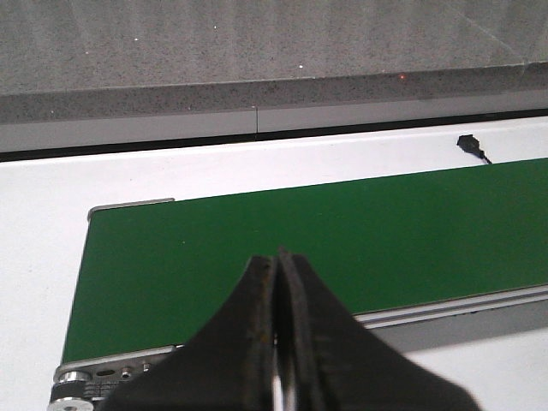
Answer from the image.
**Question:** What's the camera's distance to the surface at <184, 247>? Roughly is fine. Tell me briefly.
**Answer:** I'd say 37 cm.

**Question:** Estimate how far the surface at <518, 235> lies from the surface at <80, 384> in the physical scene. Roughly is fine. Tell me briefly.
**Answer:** About 37 cm apart.

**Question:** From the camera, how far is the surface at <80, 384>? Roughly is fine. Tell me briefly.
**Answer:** 27 cm or so.

